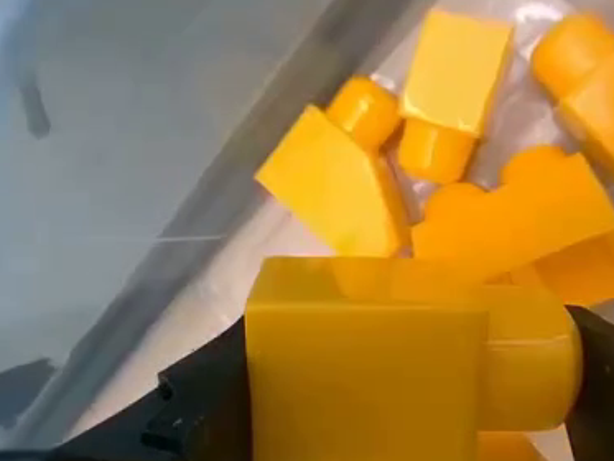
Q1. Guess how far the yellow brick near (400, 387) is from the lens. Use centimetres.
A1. 7.9 cm

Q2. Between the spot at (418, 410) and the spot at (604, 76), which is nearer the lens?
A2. The spot at (418, 410)

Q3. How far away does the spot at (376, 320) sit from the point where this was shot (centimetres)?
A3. 7.7 cm

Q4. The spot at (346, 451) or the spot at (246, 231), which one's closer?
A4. The spot at (346, 451)

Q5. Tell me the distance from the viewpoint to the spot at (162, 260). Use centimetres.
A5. 25.4 cm

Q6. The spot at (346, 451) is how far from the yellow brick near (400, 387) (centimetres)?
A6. 1.4 cm

